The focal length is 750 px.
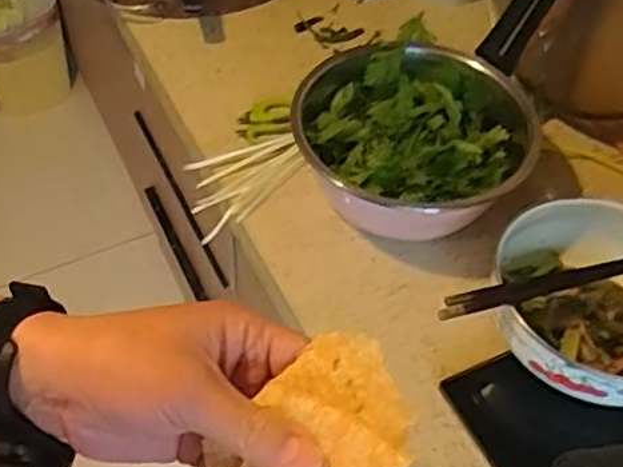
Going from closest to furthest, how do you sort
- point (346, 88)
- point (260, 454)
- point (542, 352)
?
1. point (260, 454)
2. point (542, 352)
3. point (346, 88)

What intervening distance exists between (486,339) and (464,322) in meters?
0.023

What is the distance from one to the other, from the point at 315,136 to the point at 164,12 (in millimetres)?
334

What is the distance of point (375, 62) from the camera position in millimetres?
797

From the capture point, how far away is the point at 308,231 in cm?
76.0

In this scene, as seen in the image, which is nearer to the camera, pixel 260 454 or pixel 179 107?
pixel 260 454

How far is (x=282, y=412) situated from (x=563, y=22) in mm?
672

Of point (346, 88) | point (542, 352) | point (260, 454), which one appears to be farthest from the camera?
point (346, 88)

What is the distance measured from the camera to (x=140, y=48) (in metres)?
0.932

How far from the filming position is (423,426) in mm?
648

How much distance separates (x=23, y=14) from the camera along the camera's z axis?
1.712 m

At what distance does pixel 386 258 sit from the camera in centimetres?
75.0

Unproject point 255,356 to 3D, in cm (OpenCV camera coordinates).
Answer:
(-2.4, 5.2, 32.3)

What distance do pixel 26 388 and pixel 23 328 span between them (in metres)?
0.025

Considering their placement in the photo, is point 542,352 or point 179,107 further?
point 179,107

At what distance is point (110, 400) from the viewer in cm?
30.1

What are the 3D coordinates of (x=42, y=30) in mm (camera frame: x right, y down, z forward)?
(-656, -494, 1726)

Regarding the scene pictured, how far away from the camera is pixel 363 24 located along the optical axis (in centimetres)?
99.6

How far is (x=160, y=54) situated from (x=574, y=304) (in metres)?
0.562

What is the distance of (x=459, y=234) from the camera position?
0.760m

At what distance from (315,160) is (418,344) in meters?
0.192

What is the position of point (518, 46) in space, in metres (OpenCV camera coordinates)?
(0.216, -0.199, 0.809)
